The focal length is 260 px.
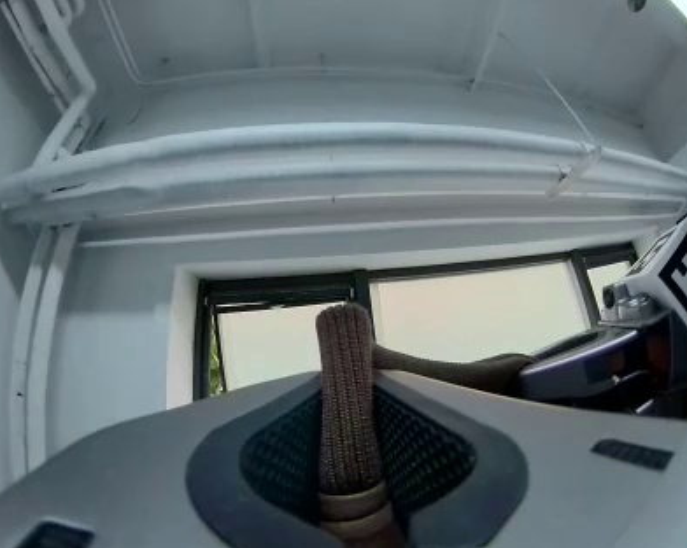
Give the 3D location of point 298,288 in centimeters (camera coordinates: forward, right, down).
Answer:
(151.5, -25.7, 8.3)

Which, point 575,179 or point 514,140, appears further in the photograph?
point 575,179

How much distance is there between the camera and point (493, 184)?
45.16 inches

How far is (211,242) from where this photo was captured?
1.286 metres

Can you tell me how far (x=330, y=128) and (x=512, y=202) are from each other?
120.7 centimetres

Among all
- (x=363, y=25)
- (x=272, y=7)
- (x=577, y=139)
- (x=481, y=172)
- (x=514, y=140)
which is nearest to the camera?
(x=514, y=140)

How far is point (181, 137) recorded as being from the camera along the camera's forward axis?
797 mm

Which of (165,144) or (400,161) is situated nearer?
(165,144)

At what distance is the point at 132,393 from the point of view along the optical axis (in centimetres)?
103.0

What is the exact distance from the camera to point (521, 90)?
68.95 inches

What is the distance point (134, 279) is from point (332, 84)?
68.89 inches

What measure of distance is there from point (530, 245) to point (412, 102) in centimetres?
123.9

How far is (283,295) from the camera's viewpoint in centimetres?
150.4

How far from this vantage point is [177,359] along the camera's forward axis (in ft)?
3.830

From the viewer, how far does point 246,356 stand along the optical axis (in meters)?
1.591

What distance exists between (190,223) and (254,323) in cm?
70.1

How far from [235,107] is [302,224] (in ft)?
3.158

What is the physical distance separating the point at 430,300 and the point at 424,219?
52.4cm

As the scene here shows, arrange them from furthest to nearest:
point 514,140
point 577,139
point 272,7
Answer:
1. point 577,139
2. point 272,7
3. point 514,140

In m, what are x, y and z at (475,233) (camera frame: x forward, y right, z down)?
(1.361, 0.734, -0.215)

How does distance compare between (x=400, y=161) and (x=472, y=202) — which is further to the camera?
(x=472, y=202)

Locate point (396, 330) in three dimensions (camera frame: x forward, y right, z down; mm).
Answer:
(1544, 314, 335)

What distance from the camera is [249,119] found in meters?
1.419
